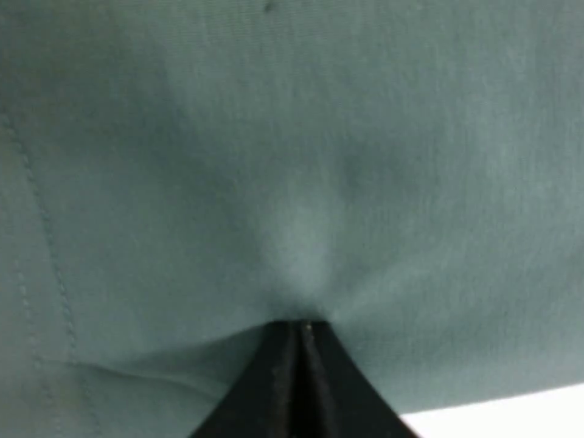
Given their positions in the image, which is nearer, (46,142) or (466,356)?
(46,142)

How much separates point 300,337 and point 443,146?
4.6cm

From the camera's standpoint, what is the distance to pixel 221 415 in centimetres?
7.9

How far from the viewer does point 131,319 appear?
4.47 inches

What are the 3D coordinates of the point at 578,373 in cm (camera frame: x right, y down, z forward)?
(6.8, 3.7, 13.1)

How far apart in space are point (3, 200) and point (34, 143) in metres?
0.01

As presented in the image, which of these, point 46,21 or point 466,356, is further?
point 466,356

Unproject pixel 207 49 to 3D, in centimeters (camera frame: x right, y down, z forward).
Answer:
(-1.5, -3.1, 9.9)

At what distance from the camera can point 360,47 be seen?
0.10 meters

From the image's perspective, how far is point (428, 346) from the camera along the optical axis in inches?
4.76

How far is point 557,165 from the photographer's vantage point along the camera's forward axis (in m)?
0.11

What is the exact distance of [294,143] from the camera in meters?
0.11

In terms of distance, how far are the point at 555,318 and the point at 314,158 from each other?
0.07 metres

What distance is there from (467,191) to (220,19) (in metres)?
0.06

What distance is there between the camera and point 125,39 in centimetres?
9.8

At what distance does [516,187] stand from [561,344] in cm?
4.1

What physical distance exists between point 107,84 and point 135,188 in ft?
0.07

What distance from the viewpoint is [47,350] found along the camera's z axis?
11.4cm

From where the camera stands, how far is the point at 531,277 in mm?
118

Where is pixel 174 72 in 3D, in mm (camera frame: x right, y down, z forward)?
(-21, -27, 100)

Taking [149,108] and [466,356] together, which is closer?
[149,108]
